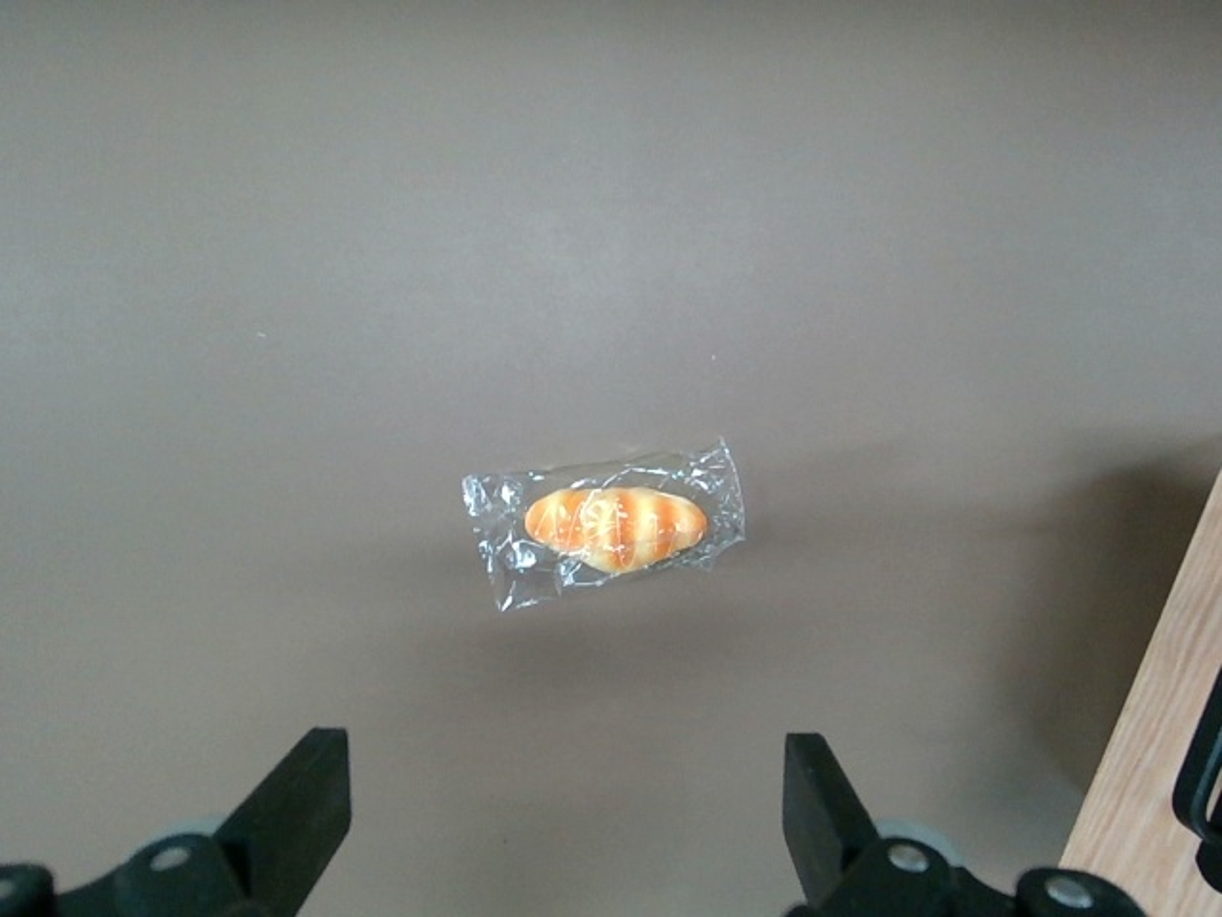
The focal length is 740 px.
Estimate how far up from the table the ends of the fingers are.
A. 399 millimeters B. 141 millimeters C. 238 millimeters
A.
